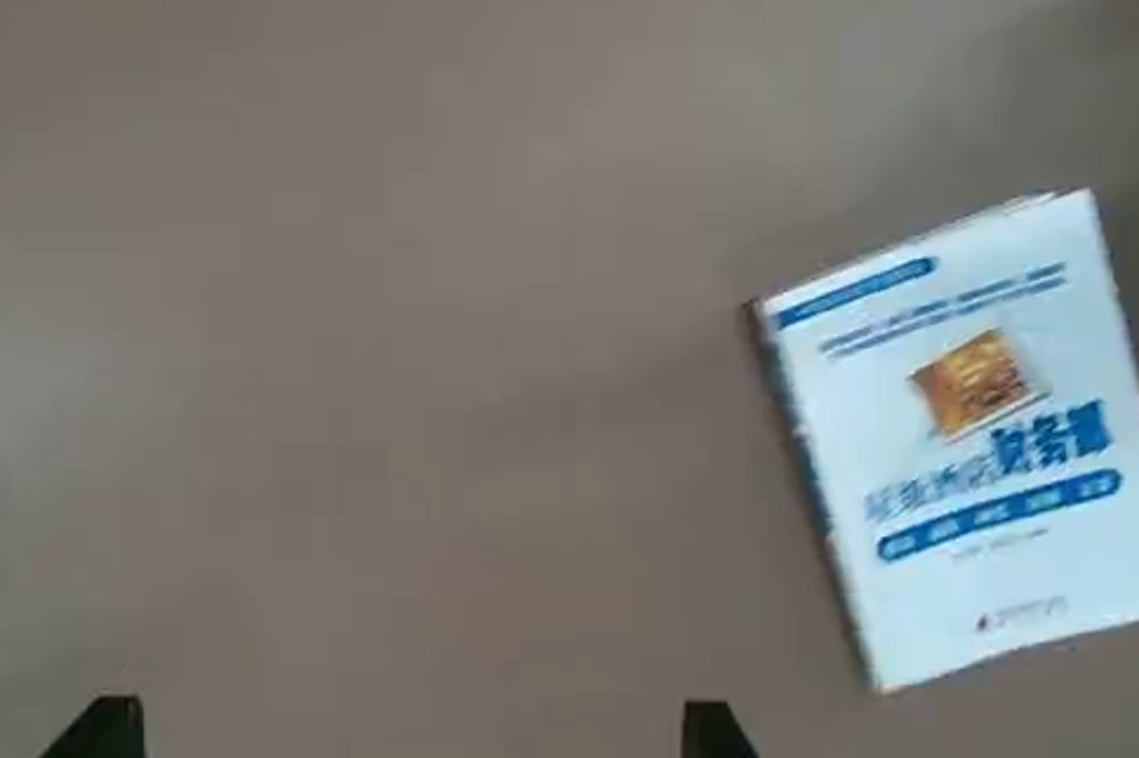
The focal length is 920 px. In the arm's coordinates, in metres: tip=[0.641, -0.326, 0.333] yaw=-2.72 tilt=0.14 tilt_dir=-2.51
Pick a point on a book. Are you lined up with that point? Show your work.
Book: at (977, 443)
Where the gripper would land: (378, 452)
Error right in the image ≈ 0.324 m
Error up in the image ≈ 0.002 m
Image right, in the arm's axes = (cos(yaw), sin(yaw)) = (cos(-2.72), sin(-2.72)) = (-0.912, -0.409)
Image up, in the arm's axes = (-sin(yaw), cos(yaw)) = (0.409, -0.912)
Move = error right × image right + error up × image up = 0.324 × (-0.912, -0.409) + 0.002 × (0.409, -0.912) = (-0.295, -0.134) m
New position = tip + move = (0.641, -0.326) + (-0.295, -0.134) = (0.346, -0.460) m
Distance to move = √((-0.295)² + (-0.134)²) = 0.324 m
Lined up (within 0.02 m)? 0.324 ≥ 0.02, so no
